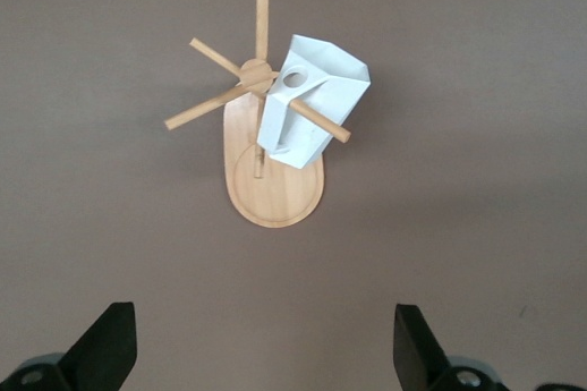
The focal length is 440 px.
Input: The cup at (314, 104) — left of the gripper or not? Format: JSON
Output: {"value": false}
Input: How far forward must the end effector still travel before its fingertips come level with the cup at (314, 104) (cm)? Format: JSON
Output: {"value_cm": 21.7}
